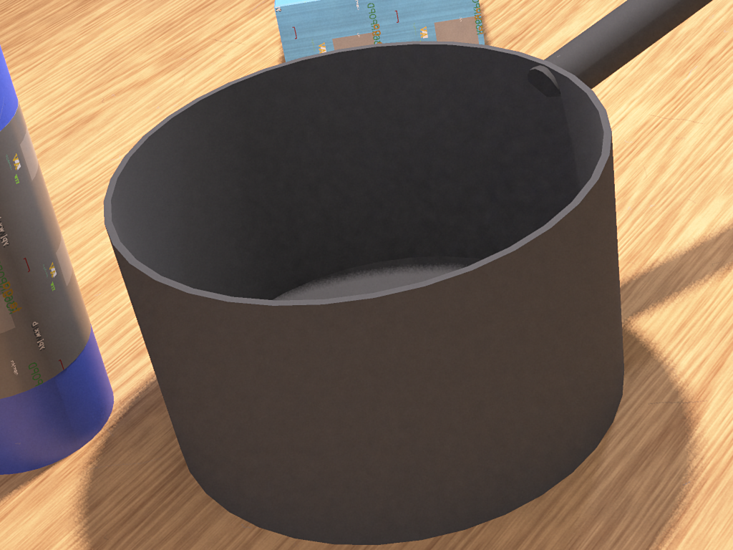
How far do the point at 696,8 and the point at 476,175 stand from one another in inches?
4.80

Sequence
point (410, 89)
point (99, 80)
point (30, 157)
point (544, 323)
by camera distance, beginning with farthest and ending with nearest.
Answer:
1. point (99, 80)
2. point (410, 89)
3. point (30, 157)
4. point (544, 323)

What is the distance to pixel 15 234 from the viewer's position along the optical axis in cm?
59.4

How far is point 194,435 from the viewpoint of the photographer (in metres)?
0.588

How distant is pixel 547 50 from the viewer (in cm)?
89.6

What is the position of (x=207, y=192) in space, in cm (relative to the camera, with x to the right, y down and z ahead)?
(-7.1, -3.7, 66.9)

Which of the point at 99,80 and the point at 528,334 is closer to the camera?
the point at 528,334

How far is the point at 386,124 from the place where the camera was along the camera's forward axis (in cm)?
68.9

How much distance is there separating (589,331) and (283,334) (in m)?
0.122

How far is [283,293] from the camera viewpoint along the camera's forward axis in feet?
2.357

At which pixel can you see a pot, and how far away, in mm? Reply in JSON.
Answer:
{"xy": [374, 213], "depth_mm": 714}

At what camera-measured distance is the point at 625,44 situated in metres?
0.635

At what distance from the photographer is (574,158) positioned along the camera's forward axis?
63.4 centimetres

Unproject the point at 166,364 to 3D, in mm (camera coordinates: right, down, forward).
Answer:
(-76, 34, 573)

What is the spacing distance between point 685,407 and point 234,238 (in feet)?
0.713

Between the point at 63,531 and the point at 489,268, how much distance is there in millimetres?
218

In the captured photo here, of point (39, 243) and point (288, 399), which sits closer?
point (288, 399)

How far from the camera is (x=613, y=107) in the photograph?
2.709 ft
